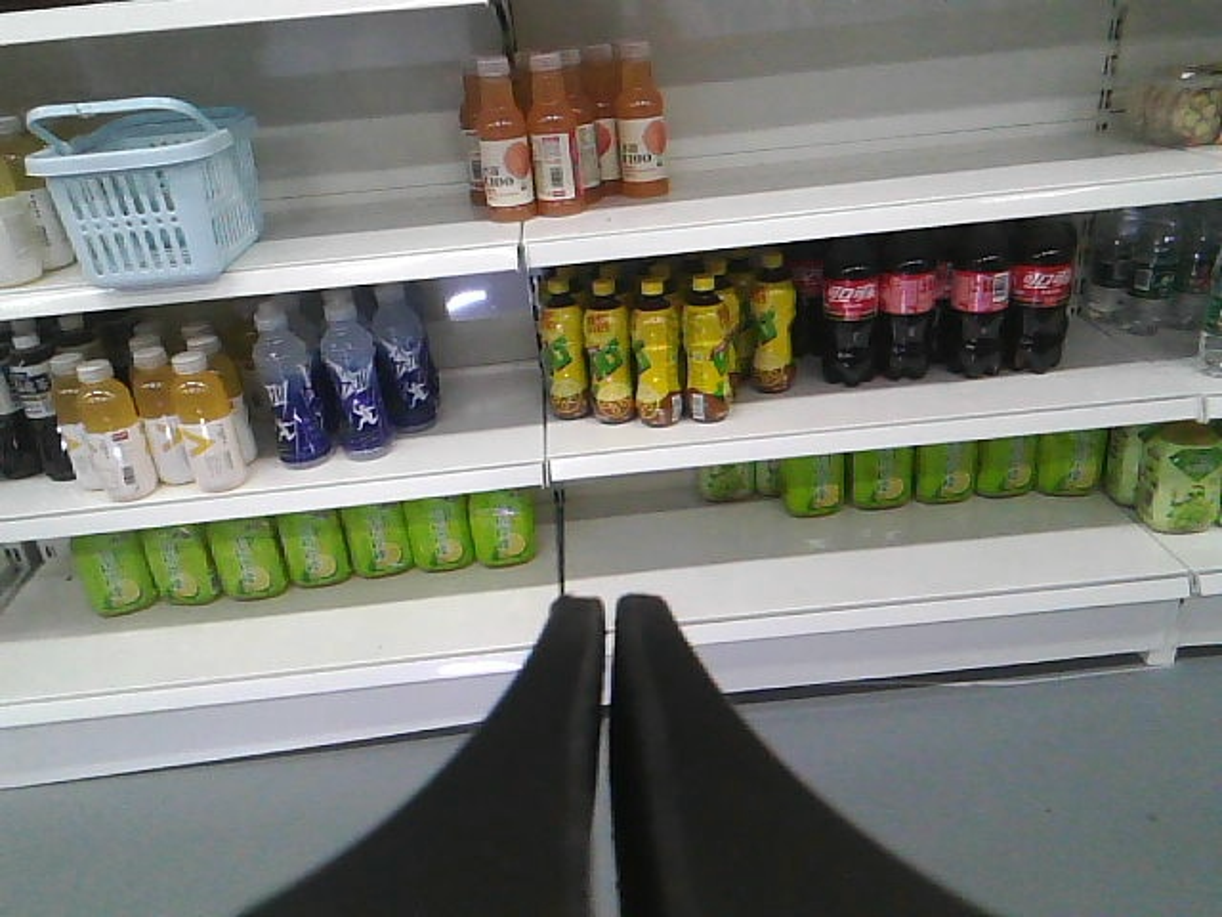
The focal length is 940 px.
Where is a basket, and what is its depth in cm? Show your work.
Pixel: (155, 191)
Endpoints: (54, 198), (256, 184)
Size in the image = sqrt((256 - 54)^2 + (198 - 184)^2) = 202 px
Physical size ≈ 24.3 cm
Distance from the camera = focal length * physical size / size in the image = 940 * 24.3 / 202 = 113.1 cm
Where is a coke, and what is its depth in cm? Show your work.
Pixel: (1045, 243)
Endpoints: (1013, 291), (1068, 298)
Size in the image = sqrt((1068 - 1013)^2 + (298 - 291)^2) = 55 px
Physical size ≈ 7.6 cm
Distance from the camera = focal length * physical size / size in the image = 940 * 7.6 / 55 = 129.9 cm
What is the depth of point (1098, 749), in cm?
127.2
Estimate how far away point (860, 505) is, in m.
1.541
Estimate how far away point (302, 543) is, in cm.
145.6
